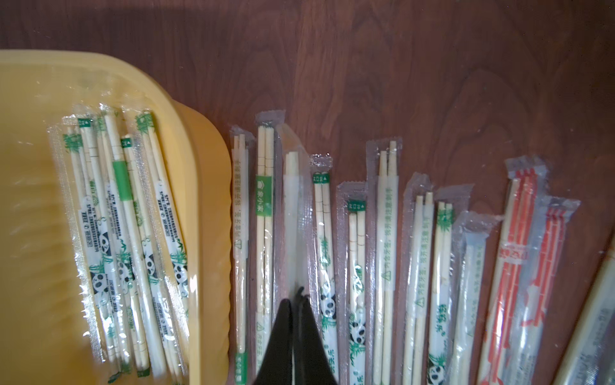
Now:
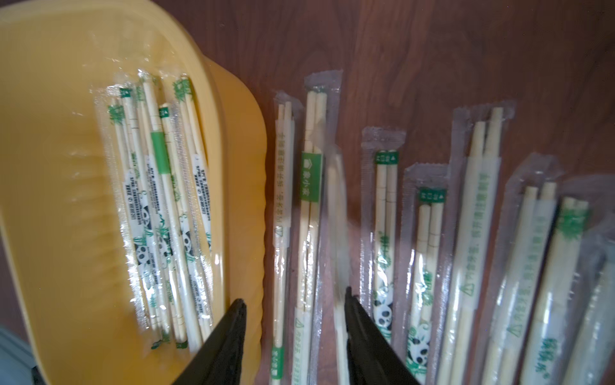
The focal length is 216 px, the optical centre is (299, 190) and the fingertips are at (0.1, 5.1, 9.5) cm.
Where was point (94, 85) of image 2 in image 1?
[48, 116]
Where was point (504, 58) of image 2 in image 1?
[393, 107]
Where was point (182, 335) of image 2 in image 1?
[145, 362]
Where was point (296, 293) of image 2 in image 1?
[256, 299]
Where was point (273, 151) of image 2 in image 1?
[231, 175]
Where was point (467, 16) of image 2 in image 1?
[368, 77]
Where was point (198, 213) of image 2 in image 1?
[162, 235]
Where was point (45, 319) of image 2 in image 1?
out of view
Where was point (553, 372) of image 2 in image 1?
[447, 329]
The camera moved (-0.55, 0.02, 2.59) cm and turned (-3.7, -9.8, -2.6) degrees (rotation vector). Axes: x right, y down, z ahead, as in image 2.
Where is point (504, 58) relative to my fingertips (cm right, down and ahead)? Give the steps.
Same point in image 1: (393, 107)
Lens distortion: small
With the camera's turn undone = (393, 107) rotated by (3.7, 9.8, 2.6) degrees = (449, 87)
Parallax in x = 449 − 504 = -55 px
Pixels from centre = 449 − 299 = 150 px
Depth = (focal length × move right − pixels from centre × move ahead) / parallax = (216 × (-0.55) − 150 × 2.59) / (-55) = (-118.8 − 388.5) / (-55) = -507.3 / (-55) = 9.2 cm
Right of the camera ≈ 8.8 cm
Down from the camera ≈ -5.3 cm
From the fingertips = (right, down, depth) − fingertips = (8.8, -5.3, 9.2) − (0.1, 5.1, 9.5) = (8.7, -10.4, -0.3) cm
Between the fingers? no
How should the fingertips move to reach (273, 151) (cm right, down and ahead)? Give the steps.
Same point in image 1: (231, 175)
Lens distortion: small
With the camera's turn undone = (231, 175) rotated by (3.7, 9.8, 2.6) degrees = (271, 160)
Parallax in y = 160 − 151 = 9 px, too small to triangulate
Depth ≈ 13.1 cm
Right of the camera ≈ -1.6 cm
Down from the camera ≈ -2.2 cm
From the fingertips = (right, down, depth) − fingertips = (-1.6, -2.2, 13.1) − (0.1, 5.1, 9.5) = (-1.7, -7.3, 3.6) cm
Between the fingers? no
